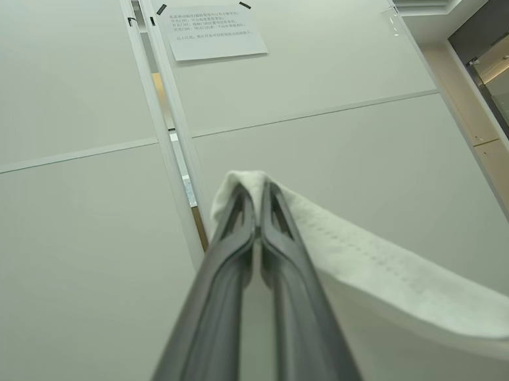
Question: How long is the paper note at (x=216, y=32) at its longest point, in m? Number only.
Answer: 0.334

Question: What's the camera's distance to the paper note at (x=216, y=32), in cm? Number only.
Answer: 105.1

